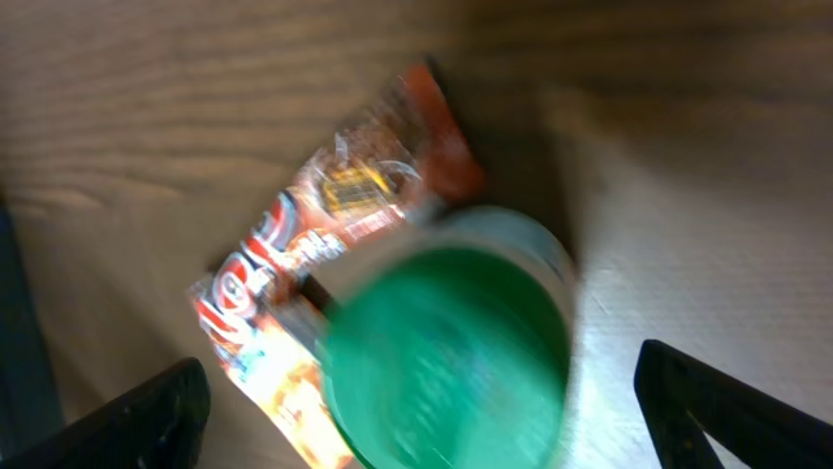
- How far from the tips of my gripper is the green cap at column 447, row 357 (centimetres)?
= 1.1
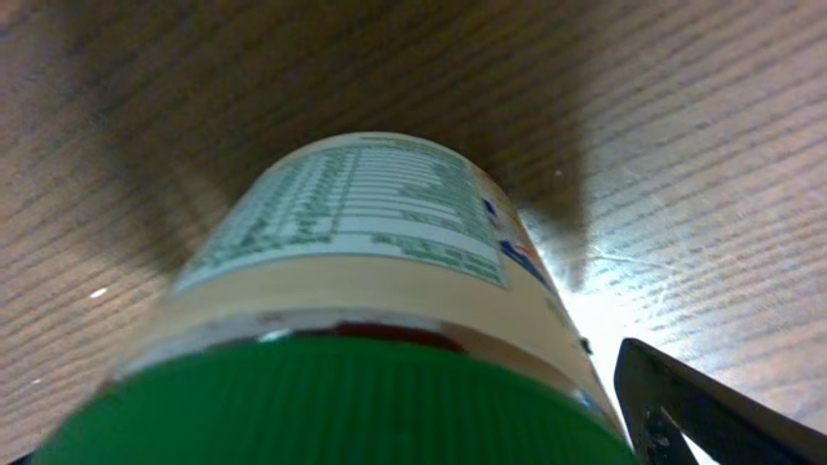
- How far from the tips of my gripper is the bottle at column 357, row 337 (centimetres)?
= 6.3
